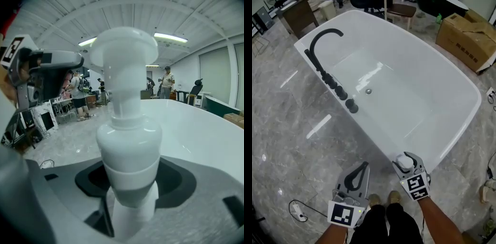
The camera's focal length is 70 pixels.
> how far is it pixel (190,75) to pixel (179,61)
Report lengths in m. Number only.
1.39
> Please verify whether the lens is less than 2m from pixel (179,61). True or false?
False.
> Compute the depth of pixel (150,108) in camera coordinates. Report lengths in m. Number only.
1.22
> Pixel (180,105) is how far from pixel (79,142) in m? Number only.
1.85
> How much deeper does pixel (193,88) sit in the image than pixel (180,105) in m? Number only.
0.50
